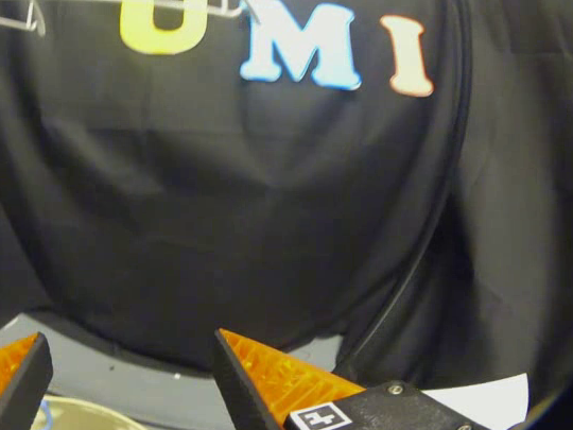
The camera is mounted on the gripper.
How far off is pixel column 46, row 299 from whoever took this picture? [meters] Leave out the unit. 1.07
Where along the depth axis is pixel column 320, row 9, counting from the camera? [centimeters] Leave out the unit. 90
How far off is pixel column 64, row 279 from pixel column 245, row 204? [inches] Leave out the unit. 28
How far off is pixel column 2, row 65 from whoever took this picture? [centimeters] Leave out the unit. 77
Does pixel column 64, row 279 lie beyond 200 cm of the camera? no
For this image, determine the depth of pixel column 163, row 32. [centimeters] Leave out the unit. 86
